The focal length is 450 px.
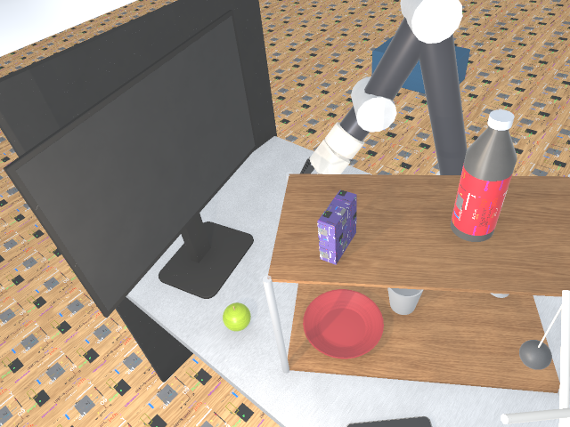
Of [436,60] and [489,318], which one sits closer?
[436,60]

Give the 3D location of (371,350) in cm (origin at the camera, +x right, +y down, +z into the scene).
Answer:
(17.6, 27.9, 90.4)

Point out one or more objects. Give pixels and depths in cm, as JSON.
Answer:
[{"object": "monitor", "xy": [148, 173], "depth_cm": 85.7}, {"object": "ball", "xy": [535, 355], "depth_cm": 60.0}, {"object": "bottle", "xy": [484, 180], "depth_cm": 62.2}, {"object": "plate", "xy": [343, 324], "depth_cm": 95.1}]

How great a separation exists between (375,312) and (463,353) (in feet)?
0.611

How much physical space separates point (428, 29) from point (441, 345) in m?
0.596

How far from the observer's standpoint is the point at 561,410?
421 mm

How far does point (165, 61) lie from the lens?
0.824 metres

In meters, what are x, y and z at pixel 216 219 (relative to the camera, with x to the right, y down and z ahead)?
(-0.190, 0.016, 1.243)

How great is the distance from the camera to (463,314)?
943mm

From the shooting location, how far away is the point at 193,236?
3.504ft

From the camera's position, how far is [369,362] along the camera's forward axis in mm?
887

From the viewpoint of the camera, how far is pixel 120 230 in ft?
2.723

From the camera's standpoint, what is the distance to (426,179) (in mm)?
826

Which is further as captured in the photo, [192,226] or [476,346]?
[192,226]

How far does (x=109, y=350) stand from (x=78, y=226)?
112.9cm

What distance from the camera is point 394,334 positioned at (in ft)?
3.035

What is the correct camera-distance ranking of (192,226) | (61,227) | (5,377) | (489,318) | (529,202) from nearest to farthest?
(61,227) < (529,202) < (489,318) < (192,226) < (5,377)

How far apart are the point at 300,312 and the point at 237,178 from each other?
1.749 ft
